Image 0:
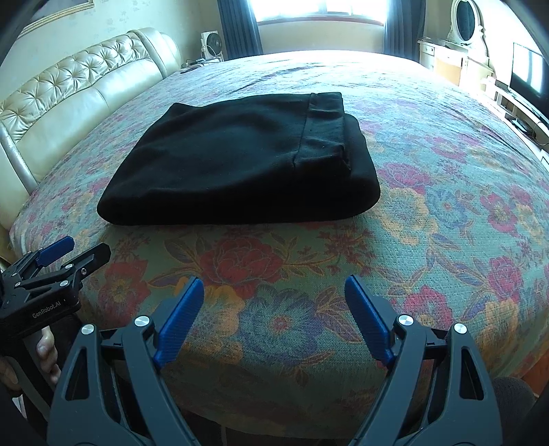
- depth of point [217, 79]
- about 65.7 centimetres
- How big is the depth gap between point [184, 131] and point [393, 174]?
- about 3.6 centimetres
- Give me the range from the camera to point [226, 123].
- about 23.3 centimetres
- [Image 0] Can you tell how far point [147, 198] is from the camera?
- about 17.7 centimetres
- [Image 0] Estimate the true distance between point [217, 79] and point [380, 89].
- about 58.7 centimetres
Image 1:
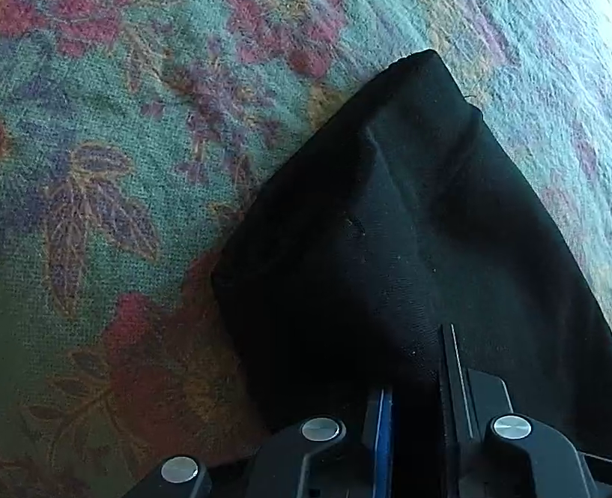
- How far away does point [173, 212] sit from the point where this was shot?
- about 12.5 centimetres
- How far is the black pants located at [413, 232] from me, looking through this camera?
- about 14.8 centimetres
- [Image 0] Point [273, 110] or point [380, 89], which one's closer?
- point [273, 110]
